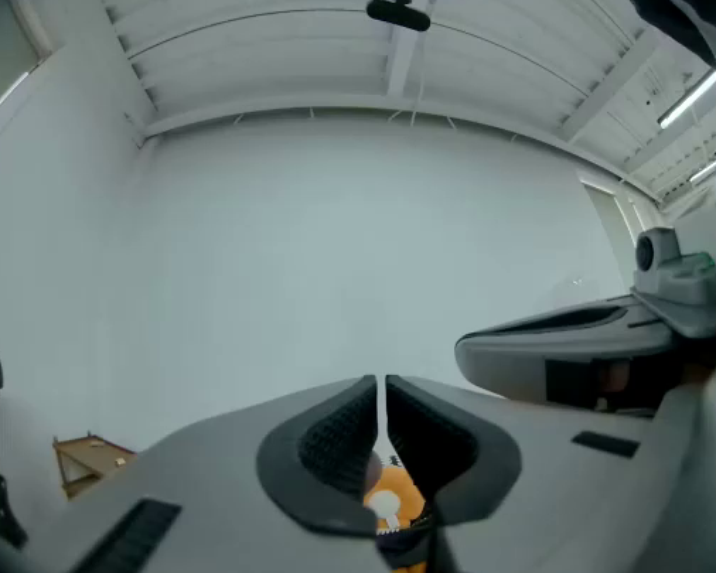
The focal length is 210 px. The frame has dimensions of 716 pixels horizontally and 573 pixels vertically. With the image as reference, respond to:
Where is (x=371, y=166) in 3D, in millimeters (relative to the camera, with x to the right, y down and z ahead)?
(76, -761, 1228)

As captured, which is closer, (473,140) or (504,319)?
(504,319)

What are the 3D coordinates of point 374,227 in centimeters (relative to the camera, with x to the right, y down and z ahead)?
(8.5, -32.0, 111.4)

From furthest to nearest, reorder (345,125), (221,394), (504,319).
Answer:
(345,125)
(504,319)
(221,394)

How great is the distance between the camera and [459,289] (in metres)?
1.060

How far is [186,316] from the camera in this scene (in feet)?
2.972

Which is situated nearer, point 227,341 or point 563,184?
point 227,341

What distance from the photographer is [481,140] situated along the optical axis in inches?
56.36

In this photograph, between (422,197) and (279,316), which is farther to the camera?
(422,197)

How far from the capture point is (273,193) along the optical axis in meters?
1.119

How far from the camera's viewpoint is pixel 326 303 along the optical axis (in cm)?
98.6

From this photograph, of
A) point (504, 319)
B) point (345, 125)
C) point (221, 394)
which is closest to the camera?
point (221, 394)

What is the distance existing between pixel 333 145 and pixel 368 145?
241mm

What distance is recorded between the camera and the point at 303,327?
0.950 m

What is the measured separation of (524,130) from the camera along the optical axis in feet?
4.587

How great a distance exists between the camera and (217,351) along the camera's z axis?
88.4 cm

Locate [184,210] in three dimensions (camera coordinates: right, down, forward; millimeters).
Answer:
(-1036, -433, 1045)

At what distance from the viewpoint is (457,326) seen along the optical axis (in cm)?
100.6

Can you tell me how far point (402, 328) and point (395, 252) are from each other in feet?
1.290

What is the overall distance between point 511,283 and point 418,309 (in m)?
0.642

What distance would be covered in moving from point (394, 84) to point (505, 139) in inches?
47.85

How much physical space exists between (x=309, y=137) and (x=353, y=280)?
3.450ft

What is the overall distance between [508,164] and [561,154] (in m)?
1.244
